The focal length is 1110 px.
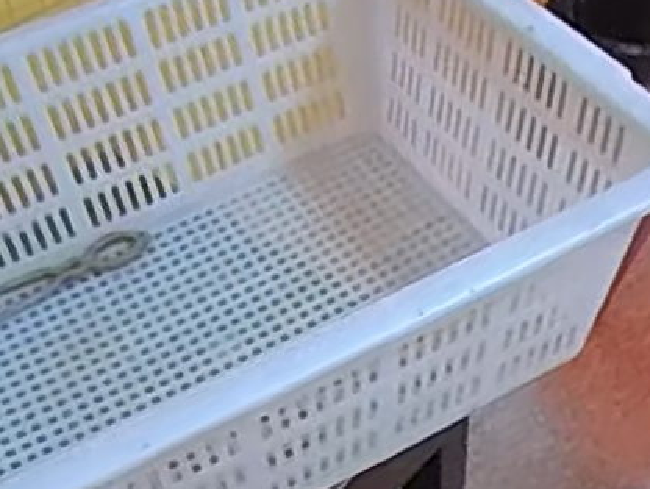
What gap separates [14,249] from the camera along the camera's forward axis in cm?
91.7

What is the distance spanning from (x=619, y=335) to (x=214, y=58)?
2.827ft

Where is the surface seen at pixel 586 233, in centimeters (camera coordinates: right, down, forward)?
(14.6, -0.6, 61.8)

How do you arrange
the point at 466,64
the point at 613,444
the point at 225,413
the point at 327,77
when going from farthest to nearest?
the point at 613,444, the point at 327,77, the point at 466,64, the point at 225,413

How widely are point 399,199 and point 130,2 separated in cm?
26.9

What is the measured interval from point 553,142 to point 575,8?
1.07 m

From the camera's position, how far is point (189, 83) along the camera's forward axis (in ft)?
3.00

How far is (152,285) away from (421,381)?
0.31 metres

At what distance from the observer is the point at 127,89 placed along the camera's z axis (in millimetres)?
884

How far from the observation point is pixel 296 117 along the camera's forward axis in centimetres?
96.0

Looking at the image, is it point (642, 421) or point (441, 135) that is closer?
point (441, 135)

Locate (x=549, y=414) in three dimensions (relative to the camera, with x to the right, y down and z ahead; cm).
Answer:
(29.8, 22.6, 145.7)

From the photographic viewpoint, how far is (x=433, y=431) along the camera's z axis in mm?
752

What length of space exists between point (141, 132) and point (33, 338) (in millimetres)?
186

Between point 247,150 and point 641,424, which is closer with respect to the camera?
point 247,150

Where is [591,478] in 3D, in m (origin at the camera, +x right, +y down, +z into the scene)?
(0.337, 0.297, 1.381)

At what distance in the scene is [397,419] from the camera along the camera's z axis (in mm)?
715

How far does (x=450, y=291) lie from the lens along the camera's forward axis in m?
0.59

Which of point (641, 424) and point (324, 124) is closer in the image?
point (324, 124)

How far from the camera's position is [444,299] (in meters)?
0.59

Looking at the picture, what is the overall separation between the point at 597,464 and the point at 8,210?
83.9cm

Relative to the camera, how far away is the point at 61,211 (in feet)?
3.00

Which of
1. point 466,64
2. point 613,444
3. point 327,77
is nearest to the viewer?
point 466,64
